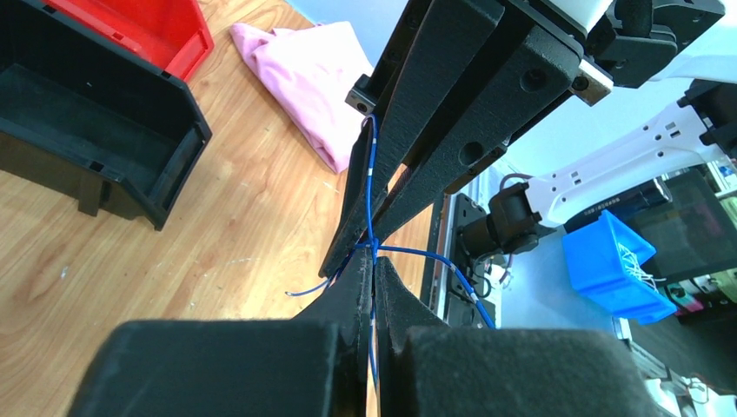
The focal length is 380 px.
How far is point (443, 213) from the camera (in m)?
0.629
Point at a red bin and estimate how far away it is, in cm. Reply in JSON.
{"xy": [157, 28], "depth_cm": 42.5}
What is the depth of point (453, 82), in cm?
13.0
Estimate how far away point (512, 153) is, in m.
0.841
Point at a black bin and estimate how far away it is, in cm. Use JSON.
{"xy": [106, 134], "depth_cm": 35.3}
